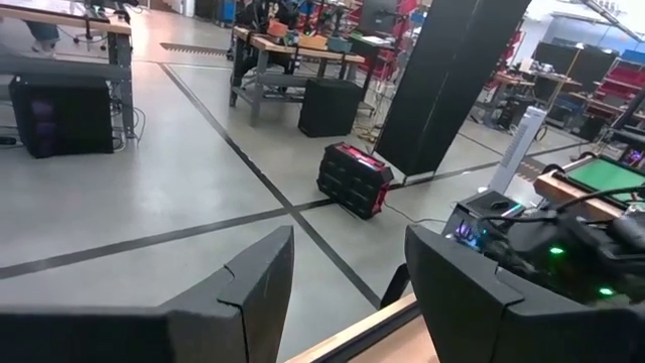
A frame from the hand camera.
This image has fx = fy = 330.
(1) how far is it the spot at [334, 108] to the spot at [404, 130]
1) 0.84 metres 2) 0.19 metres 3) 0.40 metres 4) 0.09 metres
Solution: 1)
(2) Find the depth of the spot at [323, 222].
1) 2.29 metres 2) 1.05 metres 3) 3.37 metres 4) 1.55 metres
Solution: 1)
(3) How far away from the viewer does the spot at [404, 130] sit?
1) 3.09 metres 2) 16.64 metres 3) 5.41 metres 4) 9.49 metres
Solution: 1)
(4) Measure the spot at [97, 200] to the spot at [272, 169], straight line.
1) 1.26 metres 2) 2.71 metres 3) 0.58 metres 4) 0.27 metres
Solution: 1)
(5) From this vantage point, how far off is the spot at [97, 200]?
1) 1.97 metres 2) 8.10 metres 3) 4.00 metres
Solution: 1)
